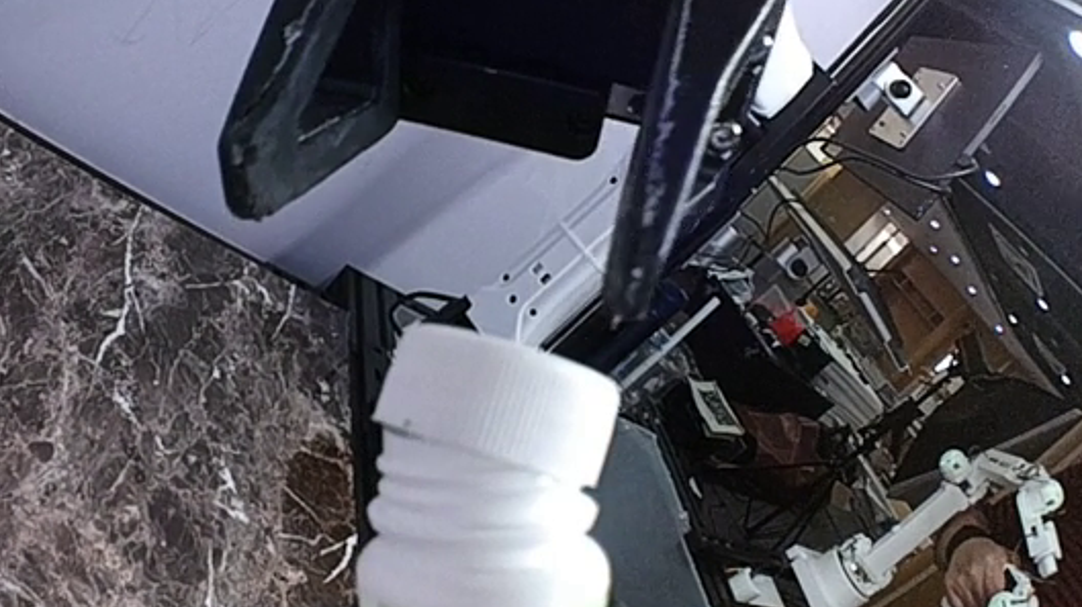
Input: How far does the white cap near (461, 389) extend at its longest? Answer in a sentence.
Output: The overall length of the white cap near (461, 389) works out to 2.5 centimetres.
